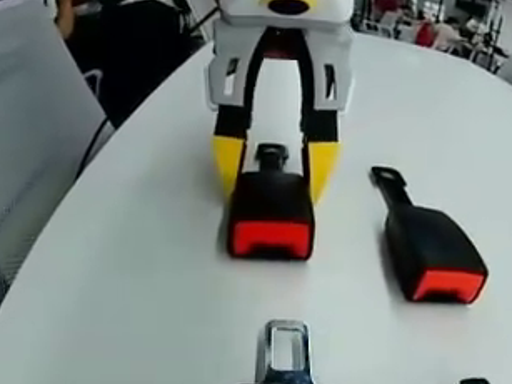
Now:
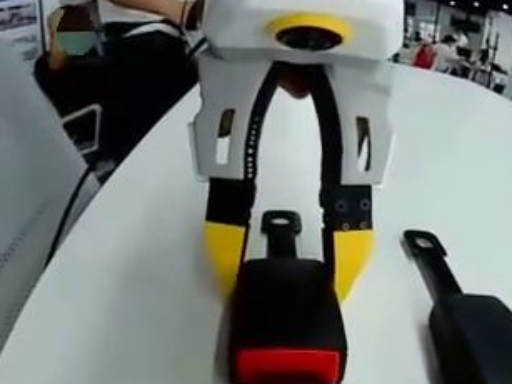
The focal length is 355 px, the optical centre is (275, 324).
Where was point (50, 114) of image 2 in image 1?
[74, 69]
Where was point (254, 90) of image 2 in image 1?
[252, 46]
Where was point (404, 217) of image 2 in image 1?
[375, 159]
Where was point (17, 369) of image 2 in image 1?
[47, 256]
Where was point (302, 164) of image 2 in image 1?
[292, 116]
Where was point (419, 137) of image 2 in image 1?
[401, 102]
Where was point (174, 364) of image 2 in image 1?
[180, 246]
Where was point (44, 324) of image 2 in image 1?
[71, 224]
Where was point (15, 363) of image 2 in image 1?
[45, 252]
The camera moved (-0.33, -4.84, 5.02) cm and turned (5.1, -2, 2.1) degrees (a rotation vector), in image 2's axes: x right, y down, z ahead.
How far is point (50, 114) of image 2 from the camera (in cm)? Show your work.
Match in image 1: (74, 69)
Lens distortion: too large to triangulate
Estimated depth ≈ 25.3 cm
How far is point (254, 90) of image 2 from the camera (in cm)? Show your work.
Match in image 1: (252, 46)
Lens distortion: too large to triangulate
Estimated depth ≈ 13.7 cm
